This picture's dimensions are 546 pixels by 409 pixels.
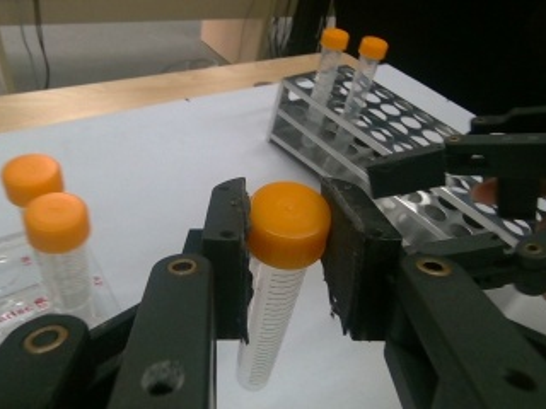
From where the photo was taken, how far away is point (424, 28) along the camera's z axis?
1.19 meters

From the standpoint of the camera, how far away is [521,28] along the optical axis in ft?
3.17

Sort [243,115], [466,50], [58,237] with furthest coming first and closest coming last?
[466,50], [243,115], [58,237]

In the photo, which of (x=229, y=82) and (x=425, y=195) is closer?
(x=425, y=195)

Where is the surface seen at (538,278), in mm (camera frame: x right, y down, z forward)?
(97, 27, 142)

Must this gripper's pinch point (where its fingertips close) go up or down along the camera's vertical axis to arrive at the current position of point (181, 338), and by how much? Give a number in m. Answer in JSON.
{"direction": "down", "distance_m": 0.018}

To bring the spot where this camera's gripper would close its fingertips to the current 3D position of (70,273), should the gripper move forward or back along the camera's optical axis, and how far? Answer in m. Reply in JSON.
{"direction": "forward", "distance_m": 0.024}

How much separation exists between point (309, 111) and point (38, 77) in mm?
1614

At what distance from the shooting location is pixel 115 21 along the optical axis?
1388 millimetres

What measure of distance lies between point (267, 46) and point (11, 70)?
1.14 meters

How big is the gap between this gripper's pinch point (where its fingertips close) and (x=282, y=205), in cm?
2.0

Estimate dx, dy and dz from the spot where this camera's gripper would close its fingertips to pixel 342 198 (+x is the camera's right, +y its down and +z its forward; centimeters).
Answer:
(1.6, -0.3, -1.8)

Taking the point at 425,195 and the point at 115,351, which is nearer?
the point at 115,351

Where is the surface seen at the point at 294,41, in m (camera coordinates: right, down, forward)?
(0.086, -0.676, 1.544)

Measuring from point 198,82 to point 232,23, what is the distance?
1.57 m

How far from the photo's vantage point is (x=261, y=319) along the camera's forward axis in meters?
0.12

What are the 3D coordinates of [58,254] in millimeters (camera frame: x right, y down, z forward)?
(-75, 18, 124)

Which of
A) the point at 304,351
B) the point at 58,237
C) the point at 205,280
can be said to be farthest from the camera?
the point at 304,351

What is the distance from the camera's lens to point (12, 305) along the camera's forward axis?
0.15 meters

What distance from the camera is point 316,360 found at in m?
0.24

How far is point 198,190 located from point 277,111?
0.12 m

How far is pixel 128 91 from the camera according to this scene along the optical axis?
45.3cm

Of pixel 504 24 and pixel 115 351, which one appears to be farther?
pixel 504 24

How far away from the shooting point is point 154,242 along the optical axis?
0.27 m

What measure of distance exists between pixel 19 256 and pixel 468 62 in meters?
1.24

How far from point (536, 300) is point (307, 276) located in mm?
190

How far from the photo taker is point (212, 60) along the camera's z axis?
211.1 centimetres
